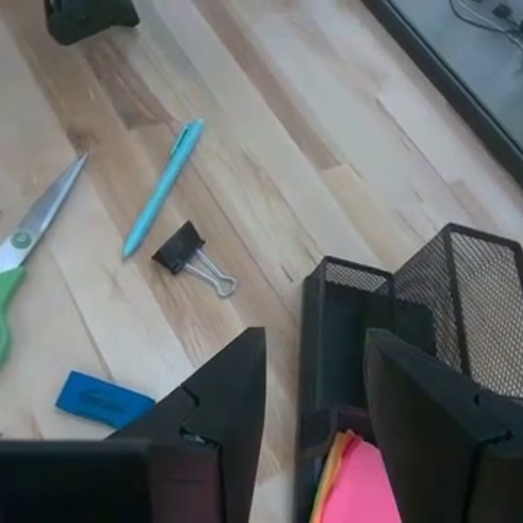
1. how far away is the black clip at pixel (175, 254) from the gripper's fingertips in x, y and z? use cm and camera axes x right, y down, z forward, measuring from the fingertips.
(-7.4, -2.5, 20.3)
